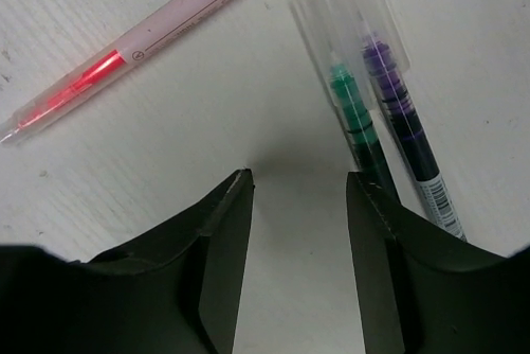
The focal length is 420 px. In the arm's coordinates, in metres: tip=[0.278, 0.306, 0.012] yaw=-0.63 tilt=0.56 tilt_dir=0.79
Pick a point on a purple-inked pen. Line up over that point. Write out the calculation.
Purple-inked pen: pixel (397, 107)
Where the gripper would land: (296, 173)
Error right in the picture ≈ 0.035 m
Error up in the picture ≈ 0.025 m
Picture right, in the arm's axes = (cos(yaw), sin(yaw)) = (cos(-0.63), sin(-0.63)) = (0.808, -0.589)
Picture up, in the arm's axes = (-sin(yaw), cos(yaw)) = (0.589, 0.808)
Move = error right * picture right + error up * picture up = 0.035 * (0.808, -0.589) + 0.025 * (0.589, 0.808) = (0.043, 0.000) m
New position = tip + move = (0.278, 0.306) + (0.043, 0.000) = (0.321, 0.306) m
Length of the move = sqrt(0.043^2 + 0.000^2) = 0.043 m
Lined up before the move (within 0.02 m)? 0.043 >= 0.02, so no
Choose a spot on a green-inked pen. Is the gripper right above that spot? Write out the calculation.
Green-inked pen: pixel (357, 118)
Where the gripper would land: (296, 173)
Error right in the picture ≈ 0.021 m
Error up in the picture ≈ 0.022 m
Picture right, in the arm's axes = (cos(yaw), sin(yaw)) = (cos(-0.63), sin(-0.63)) = (0.808, -0.589)
Picture up, in the arm's axes = (-sin(yaw), cos(yaw)) = (0.589, 0.808)
Move = error right * picture right + error up * picture up = 0.021 * (0.808, -0.589) + 0.022 * (0.589, 0.808) = (0.030, 0.005) m
New position = tip + move = (0.278, 0.306) + (0.030, 0.005) = (0.308, 0.311) m
Length of the move = sqrt(0.030^2 + 0.005^2) = 0.030 m
Lined up (within 0.02 m)? 0.030 >= 0.02, so no
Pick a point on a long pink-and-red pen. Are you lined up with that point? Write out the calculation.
Long pink-and-red pen: pixel (196, 1)
Where the gripper would land: (296, 173)
Error right in the picture ≈ -0.031 m
Error up in the picture ≈ 0.061 m
Picture right, in the arm's axes = (cos(yaw), sin(yaw)) = (cos(-0.63), sin(-0.63)) = (0.808, -0.589)
Picture up, in the arm's axes = (-sin(yaw), cos(yaw)) = (0.589, 0.808)
Move = error right * picture right + error up * picture up = -0.031 * (0.808, -0.589) + 0.061 * (0.589, 0.808) = (0.011, 0.068) m
New position = tip + move = (0.278, 0.306) + (0.011, 0.068) = (0.289, 0.374) m
Length of the move = sqrt(0.011^2 + 0.068^2) = 0.069 m
Lined up (within 0.02 m)? 0.069 >= 0.02, so no
